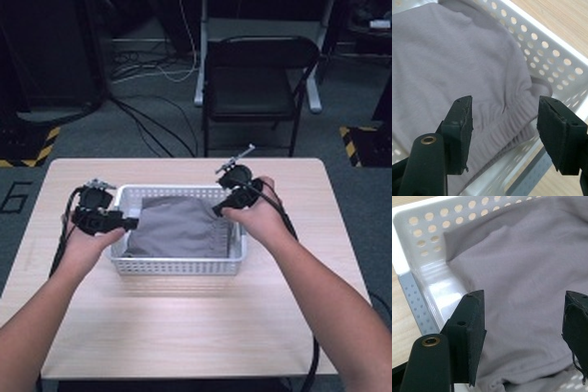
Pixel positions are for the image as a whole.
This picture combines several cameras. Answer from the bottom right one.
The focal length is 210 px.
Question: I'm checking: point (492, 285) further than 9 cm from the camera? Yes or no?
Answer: yes

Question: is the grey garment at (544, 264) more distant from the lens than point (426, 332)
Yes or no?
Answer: yes

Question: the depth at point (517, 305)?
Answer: approx. 21.4 cm

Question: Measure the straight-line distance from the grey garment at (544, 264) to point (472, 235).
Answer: approx. 8.9 cm

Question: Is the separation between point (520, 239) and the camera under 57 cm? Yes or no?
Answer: yes

